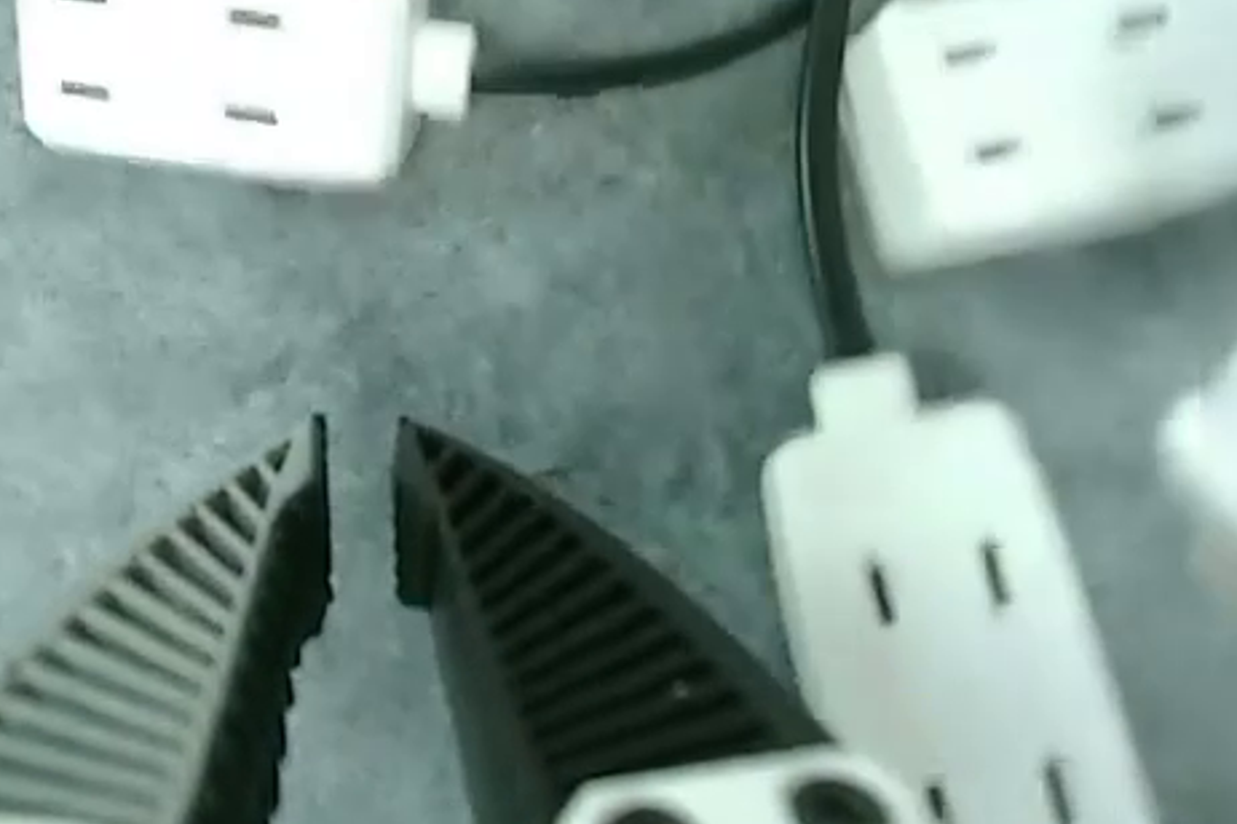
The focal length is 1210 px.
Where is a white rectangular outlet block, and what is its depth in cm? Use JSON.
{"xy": [218, 44], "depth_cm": 14.8}
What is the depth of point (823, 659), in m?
0.128
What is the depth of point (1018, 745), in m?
0.121
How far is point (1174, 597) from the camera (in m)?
0.146
